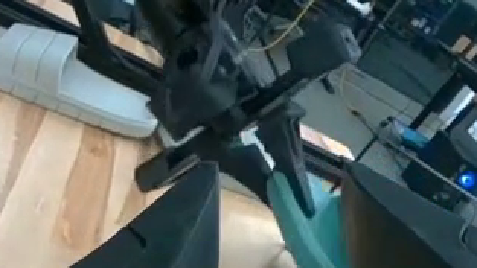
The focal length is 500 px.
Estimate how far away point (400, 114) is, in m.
5.080
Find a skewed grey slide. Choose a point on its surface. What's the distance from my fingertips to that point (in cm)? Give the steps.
Where the fingertips would meet: pixel (294, 181), depth ≈ 10.9 cm
Skewed grey slide: pixel (20, 60), depth ≈ 53.2 cm
Forward = object depth − fingertip depth = 53.2 − 10.9 = 42.3 cm
Right of the fingertips ≈ -25.2 cm
Down from the fingertips ≈ -5.7 cm
Distance = √(forward² + right² + down²) = √(42.3² + (-25.2)² + (-5.7)²) = 49.6 cm
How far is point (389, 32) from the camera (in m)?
5.077
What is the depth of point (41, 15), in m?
0.697
